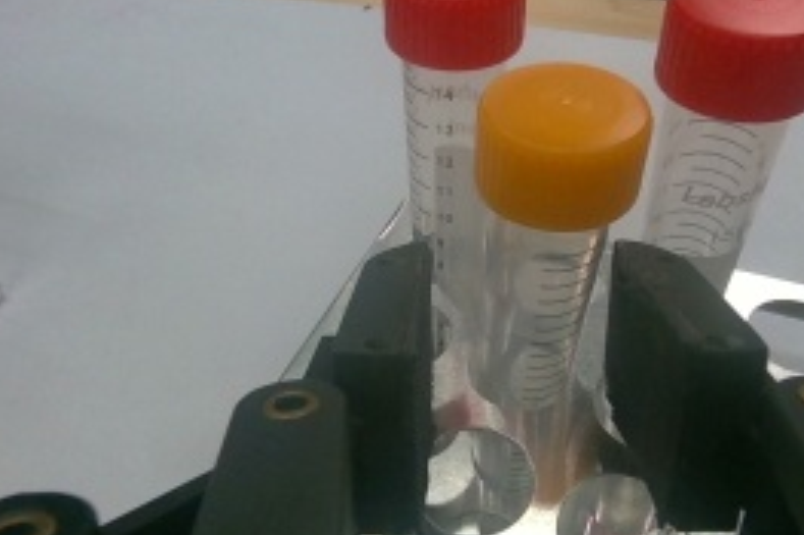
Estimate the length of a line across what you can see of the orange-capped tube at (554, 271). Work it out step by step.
Physical size ≈ 4.7 cm
Endpoints: (547, 407), (567, 65)
Size in the image = sqrt((567 - 547)^2 + (407 - 65)^2) = 343 px
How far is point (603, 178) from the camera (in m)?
0.075
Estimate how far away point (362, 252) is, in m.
0.249
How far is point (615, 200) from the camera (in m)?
0.073
